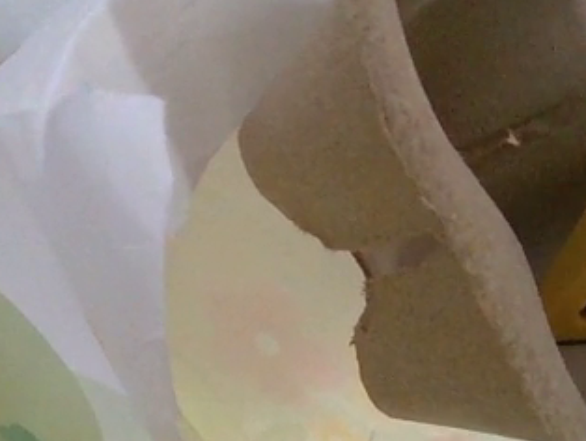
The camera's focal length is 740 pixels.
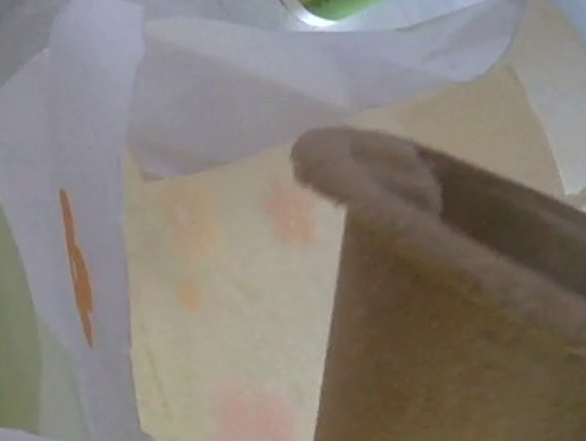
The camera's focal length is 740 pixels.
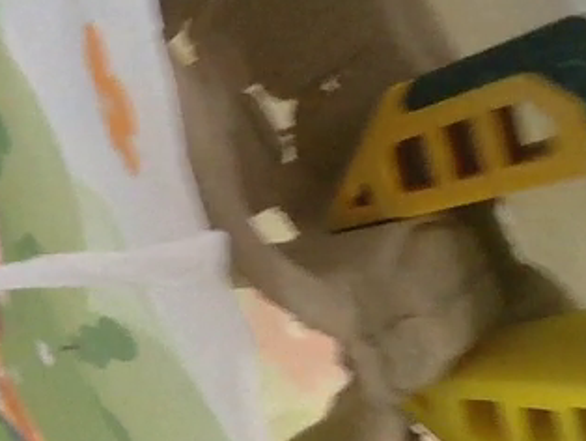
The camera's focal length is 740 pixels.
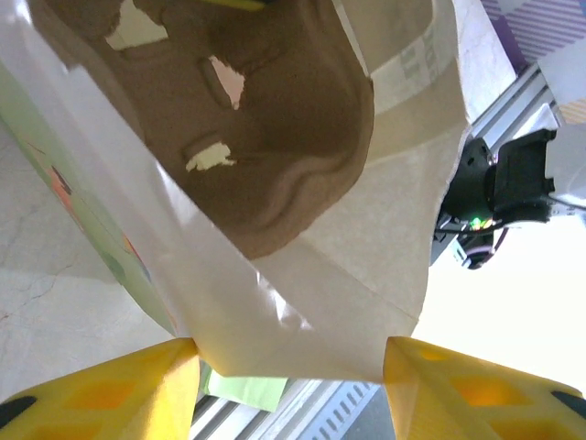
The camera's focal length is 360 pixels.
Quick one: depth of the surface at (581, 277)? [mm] 595 millimetres
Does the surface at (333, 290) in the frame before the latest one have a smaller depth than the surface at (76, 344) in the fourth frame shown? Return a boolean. true
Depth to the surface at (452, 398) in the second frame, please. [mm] 79 millimetres
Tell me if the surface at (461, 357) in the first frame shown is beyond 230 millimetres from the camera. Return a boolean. false
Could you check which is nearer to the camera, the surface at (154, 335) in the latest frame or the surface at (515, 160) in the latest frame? the surface at (154, 335) in the latest frame
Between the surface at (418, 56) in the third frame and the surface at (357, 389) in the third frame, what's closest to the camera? the surface at (357, 389) in the third frame
